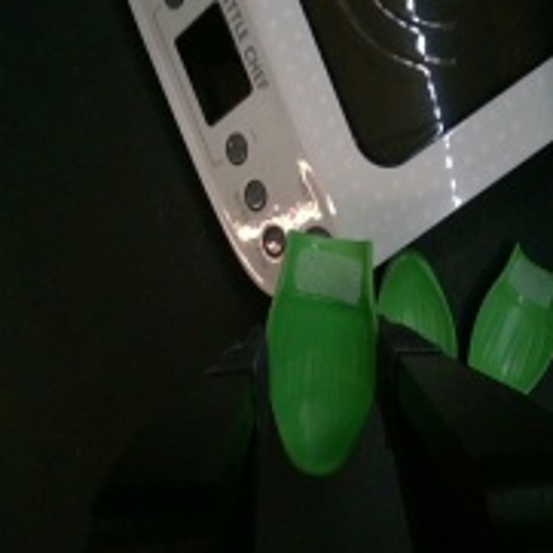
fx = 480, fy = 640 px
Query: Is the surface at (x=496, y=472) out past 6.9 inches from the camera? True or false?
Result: false
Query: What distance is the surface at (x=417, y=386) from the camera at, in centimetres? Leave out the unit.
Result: 9.9
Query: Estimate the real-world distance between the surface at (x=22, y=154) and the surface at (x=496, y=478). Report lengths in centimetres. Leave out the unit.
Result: 20.1
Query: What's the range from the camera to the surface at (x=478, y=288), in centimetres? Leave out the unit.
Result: 20.0
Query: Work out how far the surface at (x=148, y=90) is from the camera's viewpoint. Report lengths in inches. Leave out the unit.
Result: 7.9
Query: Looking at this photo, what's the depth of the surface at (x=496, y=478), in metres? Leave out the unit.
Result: 0.070
